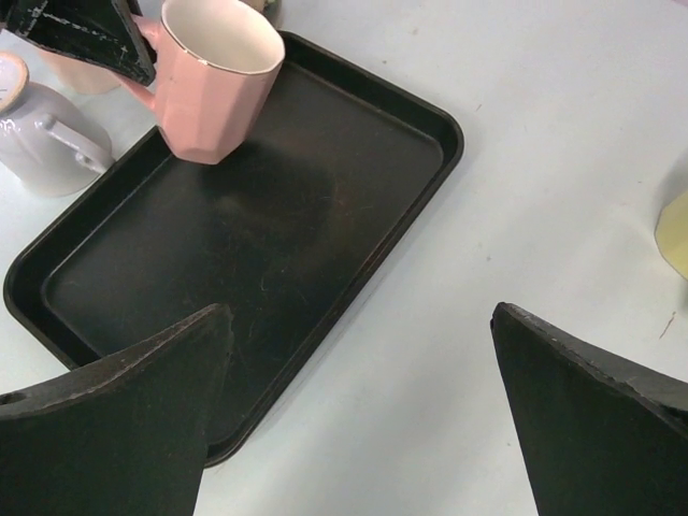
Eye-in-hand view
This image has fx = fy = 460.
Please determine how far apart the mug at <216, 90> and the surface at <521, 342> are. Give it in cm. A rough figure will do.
About 28 centimetres.
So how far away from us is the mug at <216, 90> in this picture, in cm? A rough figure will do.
About 32 centimetres.
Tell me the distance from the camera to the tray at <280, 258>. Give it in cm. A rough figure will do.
About 38 centimetres.
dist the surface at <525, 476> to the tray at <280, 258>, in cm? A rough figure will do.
About 24 centimetres.
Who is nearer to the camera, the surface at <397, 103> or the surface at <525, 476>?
The surface at <525, 476>.
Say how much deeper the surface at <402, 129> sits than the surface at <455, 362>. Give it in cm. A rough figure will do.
About 8 centimetres.
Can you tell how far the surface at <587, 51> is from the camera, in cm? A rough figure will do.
About 44 centimetres.
